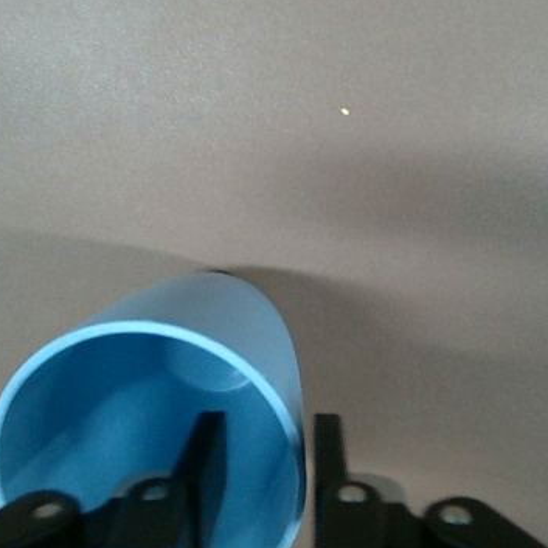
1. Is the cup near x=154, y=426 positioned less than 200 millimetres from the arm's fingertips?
Yes.
